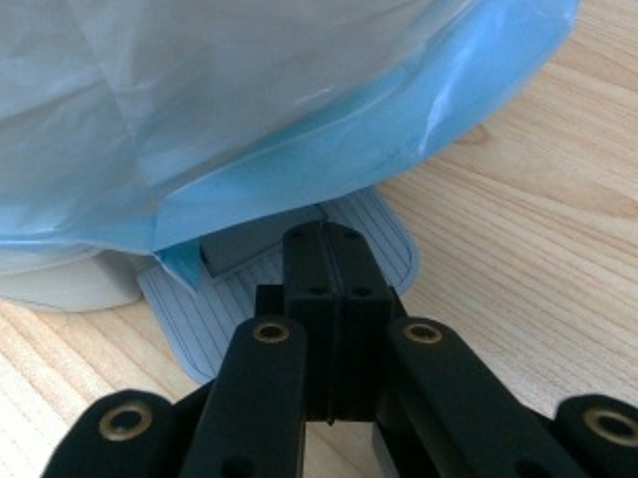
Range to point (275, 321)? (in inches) Approximately 3.0 inches.
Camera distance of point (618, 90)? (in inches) Approximately 7.0 inches.
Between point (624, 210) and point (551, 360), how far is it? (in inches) Approximately 2.3 inches.
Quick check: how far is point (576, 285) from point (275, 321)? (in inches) Approximately 3.9 inches.
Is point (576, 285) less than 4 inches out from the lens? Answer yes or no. No.
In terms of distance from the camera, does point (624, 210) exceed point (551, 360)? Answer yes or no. Yes.
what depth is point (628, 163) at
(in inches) Approximately 6.3 inches.
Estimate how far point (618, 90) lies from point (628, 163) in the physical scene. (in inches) Approximately 1.4 inches.
